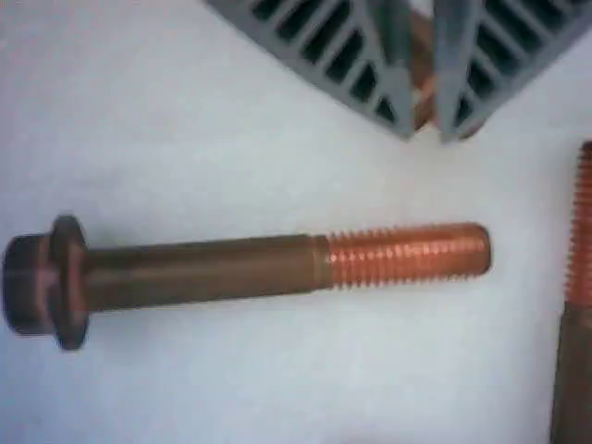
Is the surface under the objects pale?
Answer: Yes, it is.
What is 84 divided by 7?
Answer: 12
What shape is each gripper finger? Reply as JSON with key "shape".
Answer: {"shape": "triangular"}
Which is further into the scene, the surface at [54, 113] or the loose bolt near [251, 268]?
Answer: The surface at [54, 113]
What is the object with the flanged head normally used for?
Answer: Fastening parts together
